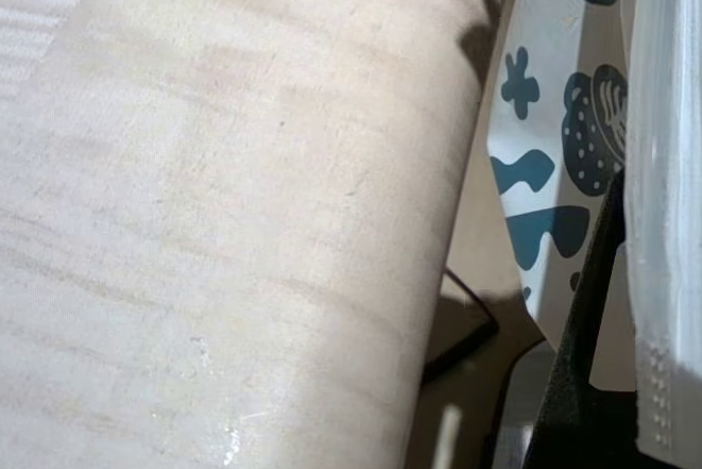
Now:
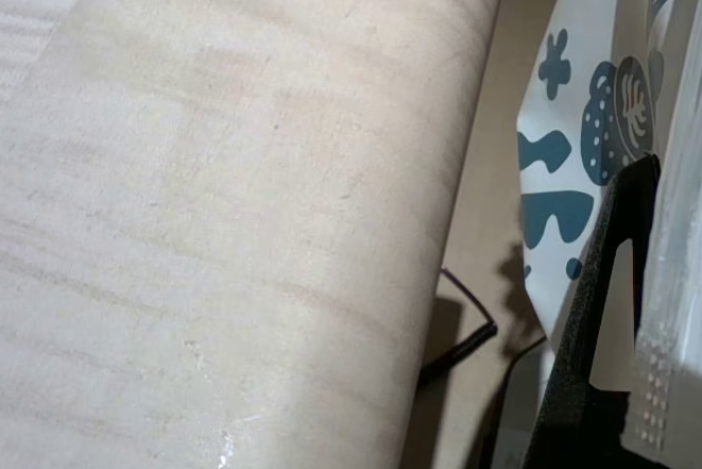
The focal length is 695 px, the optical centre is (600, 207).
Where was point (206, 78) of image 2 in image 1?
[212, 74]
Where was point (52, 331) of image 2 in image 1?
[58, 327]
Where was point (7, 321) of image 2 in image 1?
[14, 317]
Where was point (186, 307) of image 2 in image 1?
[192, 304]
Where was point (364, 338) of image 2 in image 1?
[370, 335]
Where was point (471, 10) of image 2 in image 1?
[475, 6]
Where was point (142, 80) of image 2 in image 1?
[148, 76]
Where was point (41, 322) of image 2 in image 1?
[48, 318]
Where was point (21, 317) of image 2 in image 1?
[28, 313]
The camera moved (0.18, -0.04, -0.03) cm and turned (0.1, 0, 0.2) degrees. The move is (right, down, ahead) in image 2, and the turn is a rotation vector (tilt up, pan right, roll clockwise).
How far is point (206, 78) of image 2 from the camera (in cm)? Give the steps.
Same point in image 1: (212, 74)
Lens distortion: small
Without the rotation = (212, 74) rotated by (-0.1, 0, -0.2) degrees = (212, 77)
Shift in x = 212 − 206 = 6 px, too small to triangulate
Depth by eye ≈ 22.9 cm
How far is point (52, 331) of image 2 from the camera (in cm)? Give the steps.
Same point in image 1: (58, 327)
Lens distortion: small
Without the rotation = (58, 327) rotated by (-0.1, 0, -0.2) degrees = (58, 330)
Shift in x = 58 − 52 = 6 px, too small to triangulate
Depth by eye ≈ 18.2 cm
